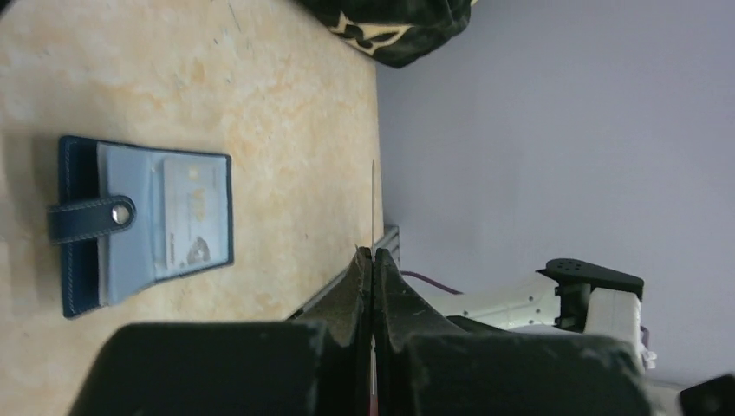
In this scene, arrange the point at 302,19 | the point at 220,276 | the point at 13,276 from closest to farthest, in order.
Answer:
the point at 13,276
the point at 220,276
the point at 302,19

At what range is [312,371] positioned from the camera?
31 mm

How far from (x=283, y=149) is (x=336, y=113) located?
0.15 m

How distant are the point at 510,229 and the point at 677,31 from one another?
0.40 meters

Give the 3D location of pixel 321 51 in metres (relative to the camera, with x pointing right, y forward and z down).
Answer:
(-0.070, 0.509, -0.214)

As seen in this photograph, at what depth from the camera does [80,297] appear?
21.0cm

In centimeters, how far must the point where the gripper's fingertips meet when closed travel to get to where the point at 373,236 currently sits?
56.1

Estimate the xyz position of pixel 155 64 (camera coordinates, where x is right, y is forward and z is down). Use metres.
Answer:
(-0.165, 0.280, -0.109)

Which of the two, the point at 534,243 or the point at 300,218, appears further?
the point at 534,243

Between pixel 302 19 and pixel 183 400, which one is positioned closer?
pixel 183 400

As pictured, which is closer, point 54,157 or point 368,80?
point 54,157

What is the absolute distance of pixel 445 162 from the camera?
75.0 centimetres

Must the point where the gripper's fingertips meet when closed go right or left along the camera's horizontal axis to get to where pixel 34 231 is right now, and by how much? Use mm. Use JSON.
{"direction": "left", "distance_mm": 195}

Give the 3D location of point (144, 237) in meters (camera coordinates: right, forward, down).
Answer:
(-0.161, 0.261, 0.021)

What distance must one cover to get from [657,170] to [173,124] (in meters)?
0.70

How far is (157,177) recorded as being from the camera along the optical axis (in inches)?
10.79

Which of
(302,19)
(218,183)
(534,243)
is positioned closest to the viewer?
(218,183)

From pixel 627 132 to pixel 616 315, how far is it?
1.067ft

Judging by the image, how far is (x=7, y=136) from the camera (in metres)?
0.20

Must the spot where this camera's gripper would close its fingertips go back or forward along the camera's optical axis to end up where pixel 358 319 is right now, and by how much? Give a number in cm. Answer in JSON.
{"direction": "back", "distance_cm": 7.0}

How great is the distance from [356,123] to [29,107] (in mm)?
455

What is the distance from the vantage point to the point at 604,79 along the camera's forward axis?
24.00 inches

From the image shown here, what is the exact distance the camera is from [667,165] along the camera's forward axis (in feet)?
1.97

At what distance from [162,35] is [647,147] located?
2.268ft

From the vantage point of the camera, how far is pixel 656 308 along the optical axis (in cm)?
65.0

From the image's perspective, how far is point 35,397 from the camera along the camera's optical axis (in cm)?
21.8

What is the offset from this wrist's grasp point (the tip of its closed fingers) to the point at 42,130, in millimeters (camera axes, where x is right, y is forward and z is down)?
(-193, 66, -64)
